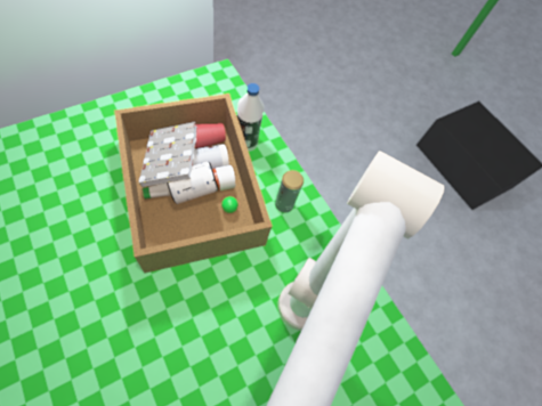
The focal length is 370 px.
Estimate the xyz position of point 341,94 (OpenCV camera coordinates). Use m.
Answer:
(0.468, -0.725, 2.488)

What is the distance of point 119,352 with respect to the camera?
2.537ft

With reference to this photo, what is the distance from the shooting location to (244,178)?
94.7cm

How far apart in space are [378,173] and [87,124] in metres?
0.884

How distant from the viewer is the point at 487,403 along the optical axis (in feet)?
5.651

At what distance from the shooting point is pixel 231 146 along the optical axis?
3.433 feet

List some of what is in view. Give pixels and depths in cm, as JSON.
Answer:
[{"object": "bottle", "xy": [250, 115], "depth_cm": 92.1}, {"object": "can", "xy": [289, 191], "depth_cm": 87.3}, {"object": "book", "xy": [169, 155], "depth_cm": 86.3}]

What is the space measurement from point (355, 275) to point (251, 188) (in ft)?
1.615

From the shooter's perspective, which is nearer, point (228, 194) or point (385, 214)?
point (385, 214)

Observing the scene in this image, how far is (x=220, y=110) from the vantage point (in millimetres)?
1015

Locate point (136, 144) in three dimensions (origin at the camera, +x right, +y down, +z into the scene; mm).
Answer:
(-376, -164, 1013)

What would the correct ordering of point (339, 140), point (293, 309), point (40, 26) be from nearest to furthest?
point (293, 309) < point (40, 26) < point (339, 140)

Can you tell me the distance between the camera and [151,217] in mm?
920

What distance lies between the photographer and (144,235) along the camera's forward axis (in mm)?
894

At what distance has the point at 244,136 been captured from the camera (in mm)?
994

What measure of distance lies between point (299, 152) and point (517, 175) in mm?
1150

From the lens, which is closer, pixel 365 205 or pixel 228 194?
pixel 365 205

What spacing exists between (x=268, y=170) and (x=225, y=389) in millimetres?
554
